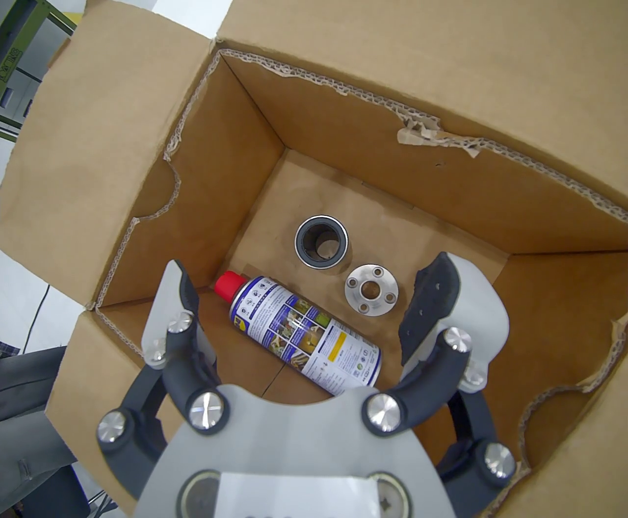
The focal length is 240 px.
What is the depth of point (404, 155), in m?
0.17
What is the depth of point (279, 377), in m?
0.23
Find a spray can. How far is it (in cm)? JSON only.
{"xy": [310, 340], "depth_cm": 22.5}
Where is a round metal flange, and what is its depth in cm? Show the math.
Position in the image: (371, 290)
Opposite edges: (352, 271), (390, 309)
Span in the image = sqrt((390 - 352)**2 + (309 - 271)**2) = 54 px
Real span ~ 5.6 cm
Distance = focal length * real span / span in the image = 240 * 5.6 / 54 = 24.9 cm
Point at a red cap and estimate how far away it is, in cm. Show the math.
Position in the image: (227, 285)
Opposite edges: (220, 296), (236, 273)
Span in the image = sqrt((236 - 220)**2 + (296 - 273)**2) = 28 px
Real span ~ 3.1 cm
Distance = focal length * real span / span in the image = 240 * 3.1 / 28 = 26.6 cm
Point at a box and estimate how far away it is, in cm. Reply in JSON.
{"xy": [450, 130], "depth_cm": 12.4}
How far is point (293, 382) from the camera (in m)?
0.23
